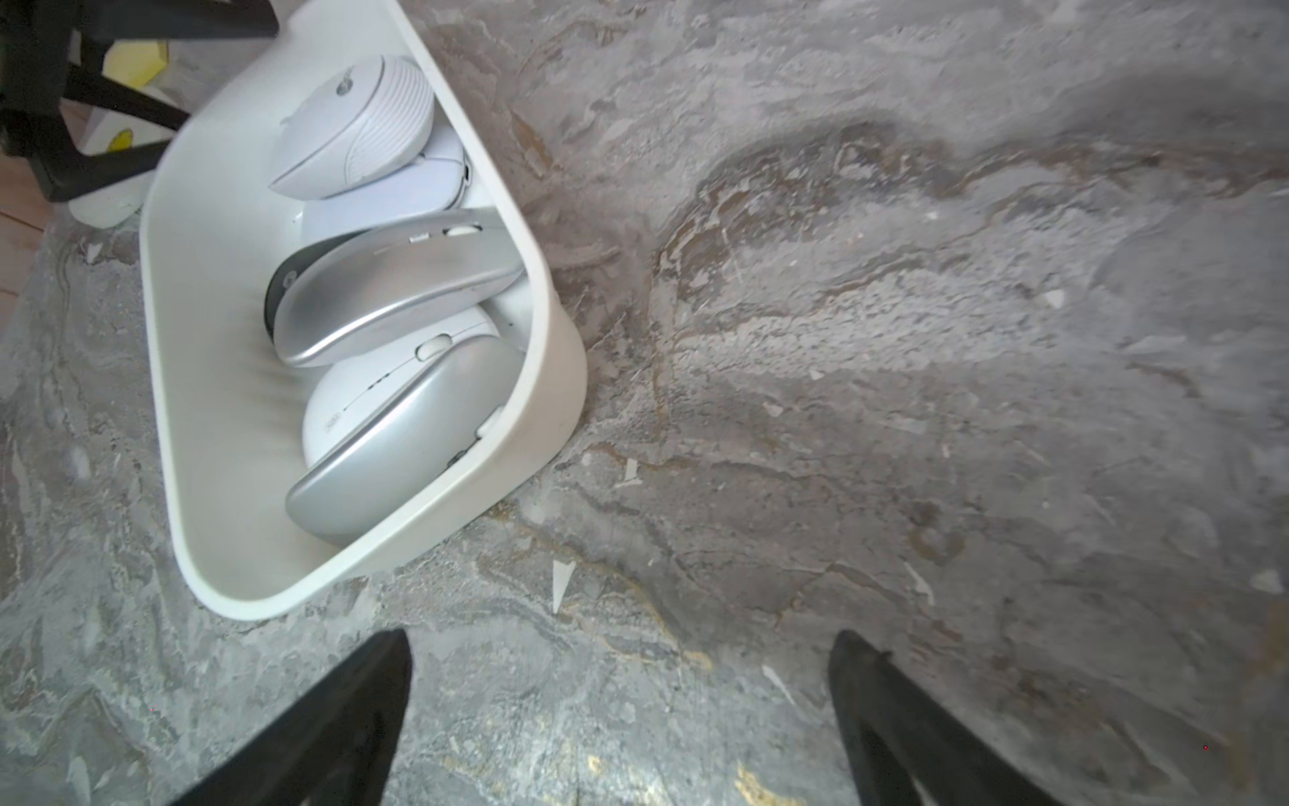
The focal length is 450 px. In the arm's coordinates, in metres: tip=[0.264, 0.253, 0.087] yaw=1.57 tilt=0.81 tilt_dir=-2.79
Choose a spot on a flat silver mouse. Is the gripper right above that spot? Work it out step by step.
Flat silver mouse: pixel (391, 293)
Where the gripper would land: (692, 607)
Offset right in the image ≈ -0.095 m
Offset up in the image ≈ 0.102 m
Image right, in the arm's axes = (cos(yaw), sin(yaw)) = (cos(1.57), sin(1.57)) = (0.001, 1.000)
Image up, in the arm's axes = (-sin(yaw), cos(yaw)) = (-1.000, 0.001)
Move = offset right * image right + offset up * image up = -0.095 * (0.001, 1.000) + 0.102 * (-1.000, 0.001) = (-0.102, -0.095) m
Goal = tip + move = (0.264, 0.253) + (-0.102, -0.095) = (0.162, 0.158) m
Distance to move = sqrt((-0.102)^2 + (-0.095)^2) = 0.139 m
Lined up (within 0.02 m)? 0.139 >= 0.02, so no
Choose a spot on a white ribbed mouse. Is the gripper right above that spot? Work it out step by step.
White ribbed mouse: pixel (356, 128)
Where the gripper would land: (692, 607)
Offset right in the image ≈ -0.127 m
Offset up in the image ≈ 0.181 m
Image right, in the arm's axes = (cos(yaw), sin(yaw)) = (cos(1.57), sin(1.57)) = (0.001, 1.000)
Image up, in the arm's axes = (-sin(yaw), cos(yaw)) = (-1.000, 0.001)
Move = offset right * image right + offset up * image up = -0.127 * (0.001, 1.000) + 0.181 * (-1.000, 0.001) = (-0.181, -0.127) m
Goal = tip + move = (0.264, 0.253) + (-0.181, -0.127) = (0.083, 0.126) m
Distance to move = sqrt((-0.181)^2 + (-0.127)^2) = 0.221 m
Lined up (within 0.02 m)? 0.221 >= 0.02, so no
